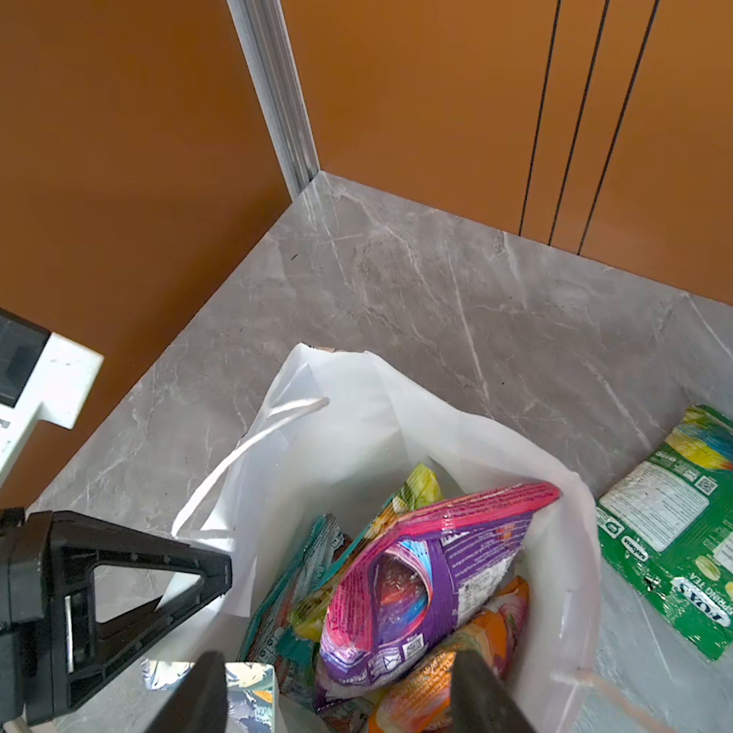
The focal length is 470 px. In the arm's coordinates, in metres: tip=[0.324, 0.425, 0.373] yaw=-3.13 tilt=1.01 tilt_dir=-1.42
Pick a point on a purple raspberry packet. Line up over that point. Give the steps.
Purple raspberry packet: at (430, 580)
Where the gripper would land: (404, 688)
Offset right in the picture ~ 0.018 m
Offset up in the picture ~ 0.042 m
Picture right, in the arm's axes = (cos(yaw), sin(yaw)) = (cos(-3.13), sin(-3.13)) = (-1.000, -0.012)
Picture up, in the arm's axes = (-sin(yaw), cos(yaw)) = (0.012, -1.000)
Move = offset right * picture right + offset up * picture up = 0.018 * (-1.000, -0.012) + 0.042 * (0.012, -1.000) = (-0.017, -0.042) m
Goal = tip + move = (0.324, 0.425) + (-0.017, -0.042) = (0.307, 0.383) m
Length of the move = sqrt((-0.017)**2 + (-0.042)**2) = 0.045 m
Already lined up (within 0.02 m)? 0.045 >= 0.02, so no
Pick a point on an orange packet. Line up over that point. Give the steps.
Orange packet: at (437, 681)
Where the gripper would land: (404, 688)
Offset right in the picture ~ 0.017 m
Offset up in the picture ~ 0.002 m
Picture right, in the arm's axes = (cos(yaw), sin(yaw)) = (cos(-3.13), sin(-3.13)) = (-1.000, -0.012)
Picture up, in the arm's axes = (-sin(yaw), cos(yaw)) = (0.012, -1.000)
Move = offset right * picture right + offset up * picture up = 0.017 * (-1.000, -0.012) + 0.002 * (0.012, -1.000) = (-0.017, -0.002) m
Goal = tip + move = (0.324, 0.425) + (-0.017, -0.002) = (0.307, 0.423) m
Length of the move = sqrt((-0.017)**2 + (-0.002)**2) = 0.017 m
Already lined up (within 0.02 m)? 0.017 < 0.02, so yes
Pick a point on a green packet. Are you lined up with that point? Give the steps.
Green packet: at (713, 529)
Where the gripper would land: (404, 688)
Offset right in the picture ~ 0.242 m
Offset up in the picture ~ 0.103 m
Picture right, in the arm's axes = (cos(yaw), sin(yaw)) = (cos(-3.13), sin(-3.13)) = (-1.000, -0.012)
Picture up, in the arm's axes = (-sin(yaw), cos(yaw)) = (0.012, -1.000)
Move = offset right * picture right + offset up * picture up = 0.242 * (-1.000, -0.012) + 0.103 * (0.012, -1.000) = (-0.241, -0.106) m
Goal = tip + move = (0.324, 0.425) + (-0.241, -0.106) = (0.083, 0.319) m
Length of the move = sqrt((-0.241)**2 + (-0.106)**2) = 0.263 m
Lined up (within 0.02 m)? 0.263 >= 0.02, so no
